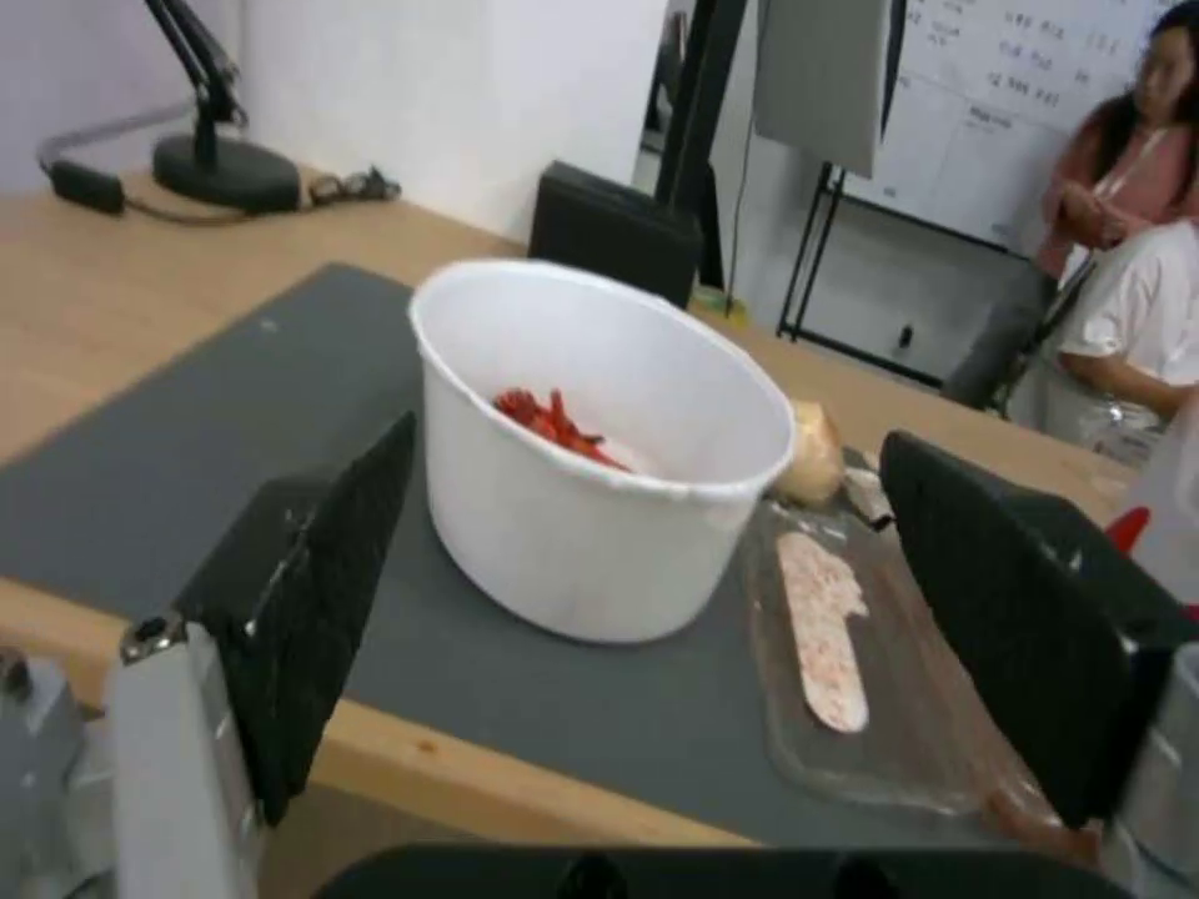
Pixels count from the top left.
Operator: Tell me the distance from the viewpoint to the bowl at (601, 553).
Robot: 29.4 cm
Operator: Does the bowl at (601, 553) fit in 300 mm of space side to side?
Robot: yes
